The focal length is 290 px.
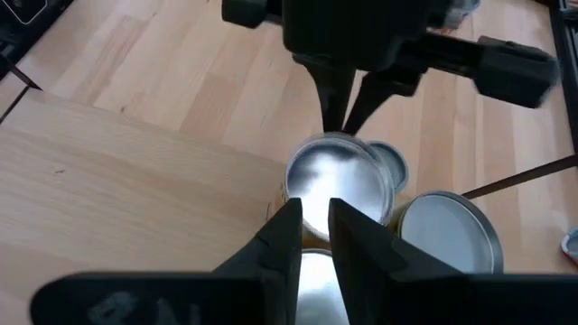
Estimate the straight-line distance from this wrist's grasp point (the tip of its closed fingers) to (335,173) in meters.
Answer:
0.069

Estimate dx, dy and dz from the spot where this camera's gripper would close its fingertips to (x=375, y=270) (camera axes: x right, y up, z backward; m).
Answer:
(0.008, -0.005, 0.046)

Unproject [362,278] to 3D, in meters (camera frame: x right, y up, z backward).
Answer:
(0.018, -0.028, -0.071)

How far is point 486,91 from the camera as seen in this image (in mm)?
140

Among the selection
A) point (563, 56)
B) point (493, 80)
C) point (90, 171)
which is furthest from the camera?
point (563, 56)

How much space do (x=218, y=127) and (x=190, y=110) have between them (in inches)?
1.49

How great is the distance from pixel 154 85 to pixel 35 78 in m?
0.120

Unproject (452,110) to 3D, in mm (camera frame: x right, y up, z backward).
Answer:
(230, 71, -408)

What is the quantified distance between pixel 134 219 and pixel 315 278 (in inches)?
6.37

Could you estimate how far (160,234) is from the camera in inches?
9.21

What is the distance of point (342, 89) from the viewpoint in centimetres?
18.6

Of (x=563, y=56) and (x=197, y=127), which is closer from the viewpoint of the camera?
(x=197, y=127)

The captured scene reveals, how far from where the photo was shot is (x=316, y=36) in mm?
117

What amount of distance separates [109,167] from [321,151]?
0.186 m

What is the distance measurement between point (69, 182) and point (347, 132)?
0.734ft

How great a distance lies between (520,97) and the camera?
135 mm

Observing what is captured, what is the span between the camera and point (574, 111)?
44.3 cm

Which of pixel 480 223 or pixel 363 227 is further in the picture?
pixel 480 223

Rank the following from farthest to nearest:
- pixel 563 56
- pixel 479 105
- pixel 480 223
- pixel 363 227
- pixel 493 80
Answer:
pixel 563 56
pixel 479 105
pixel 480 223
pixel 493 80
pixel 363 227

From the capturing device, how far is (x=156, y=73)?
34.1 cm

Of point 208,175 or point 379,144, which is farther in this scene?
point 379,144

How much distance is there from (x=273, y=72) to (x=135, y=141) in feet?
0.619

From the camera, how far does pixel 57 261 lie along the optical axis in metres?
0.212

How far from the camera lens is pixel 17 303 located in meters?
0.198

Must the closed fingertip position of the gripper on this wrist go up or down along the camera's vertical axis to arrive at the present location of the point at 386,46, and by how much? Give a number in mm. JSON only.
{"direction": "up", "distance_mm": 61}

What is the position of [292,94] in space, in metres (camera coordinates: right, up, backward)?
(0.006, 0.083, -0.366)

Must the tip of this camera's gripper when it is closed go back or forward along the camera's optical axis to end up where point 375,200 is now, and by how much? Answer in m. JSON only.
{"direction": "forward", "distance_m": 0.063}
